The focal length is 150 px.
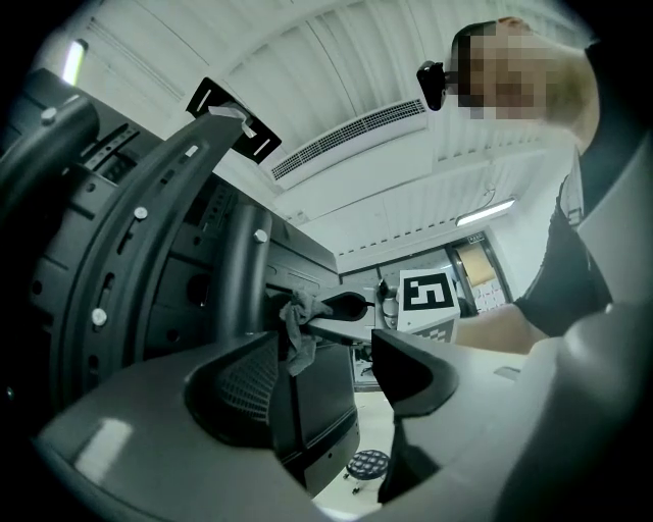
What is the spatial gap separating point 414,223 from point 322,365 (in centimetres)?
306.0

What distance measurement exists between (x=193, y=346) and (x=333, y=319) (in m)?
0.155

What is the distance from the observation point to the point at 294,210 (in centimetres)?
166.7

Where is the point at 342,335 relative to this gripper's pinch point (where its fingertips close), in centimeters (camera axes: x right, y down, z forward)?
(1.1, 4.1, 6.6)

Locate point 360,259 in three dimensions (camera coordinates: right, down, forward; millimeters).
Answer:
(776, 19, 3437)

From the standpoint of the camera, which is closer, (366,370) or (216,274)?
(216,274)

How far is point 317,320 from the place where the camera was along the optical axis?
19.2 cm

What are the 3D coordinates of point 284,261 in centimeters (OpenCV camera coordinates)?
(-10.0, 0.7, 35.8)

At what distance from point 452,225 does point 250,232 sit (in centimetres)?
372.9

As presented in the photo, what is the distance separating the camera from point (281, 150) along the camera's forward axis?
1.298 meters

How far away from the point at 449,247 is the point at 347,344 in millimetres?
3909

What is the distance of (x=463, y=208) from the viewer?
7.574 ft

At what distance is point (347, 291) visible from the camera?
0.740 feet

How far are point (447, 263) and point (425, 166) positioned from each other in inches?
102.76

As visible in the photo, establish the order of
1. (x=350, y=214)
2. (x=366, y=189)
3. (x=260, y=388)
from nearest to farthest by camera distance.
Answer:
1. (x=260, y=388)
2. (x=366, y=189)
3. (x=350, y=214)

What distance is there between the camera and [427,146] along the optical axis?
1.030 meters

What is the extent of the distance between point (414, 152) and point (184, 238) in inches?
64.34

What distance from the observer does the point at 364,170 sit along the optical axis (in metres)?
1.285

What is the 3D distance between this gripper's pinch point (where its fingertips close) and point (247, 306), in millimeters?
73

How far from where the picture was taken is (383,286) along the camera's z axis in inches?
7.55

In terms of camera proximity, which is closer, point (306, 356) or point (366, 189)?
point (306, 356)

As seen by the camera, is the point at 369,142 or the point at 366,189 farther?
the point at 366,189

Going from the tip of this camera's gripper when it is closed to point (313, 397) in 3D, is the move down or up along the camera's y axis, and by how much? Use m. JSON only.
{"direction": "down", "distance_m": 0.254}

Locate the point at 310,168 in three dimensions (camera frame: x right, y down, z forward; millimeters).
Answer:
(-138, -790, 1235)

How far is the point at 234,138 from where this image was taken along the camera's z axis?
0.205 meters

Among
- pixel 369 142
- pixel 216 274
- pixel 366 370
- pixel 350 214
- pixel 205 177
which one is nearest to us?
pixel 216 274

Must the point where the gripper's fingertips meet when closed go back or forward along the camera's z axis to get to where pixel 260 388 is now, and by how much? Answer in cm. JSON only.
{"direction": "back", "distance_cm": 4.7}
